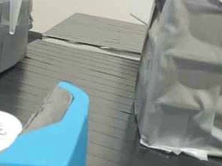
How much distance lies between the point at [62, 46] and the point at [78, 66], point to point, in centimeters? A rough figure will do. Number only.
8
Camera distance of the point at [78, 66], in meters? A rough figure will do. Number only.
0.39
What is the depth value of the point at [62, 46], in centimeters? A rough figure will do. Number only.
45
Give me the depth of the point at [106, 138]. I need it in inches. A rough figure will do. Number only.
10
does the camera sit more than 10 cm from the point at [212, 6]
yes
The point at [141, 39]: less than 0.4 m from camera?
no
